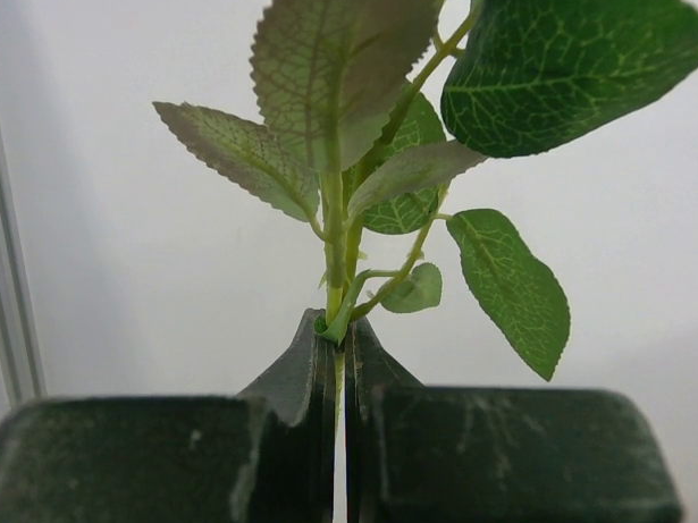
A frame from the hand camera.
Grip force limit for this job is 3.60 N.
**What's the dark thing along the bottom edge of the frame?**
It's the gripper, with its two jaws closed together.

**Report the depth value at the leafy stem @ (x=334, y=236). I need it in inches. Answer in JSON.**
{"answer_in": 4.4}

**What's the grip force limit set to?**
The grip force limit is 3.60 N.

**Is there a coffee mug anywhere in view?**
No, no mug in view.

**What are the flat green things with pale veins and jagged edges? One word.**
Leaves

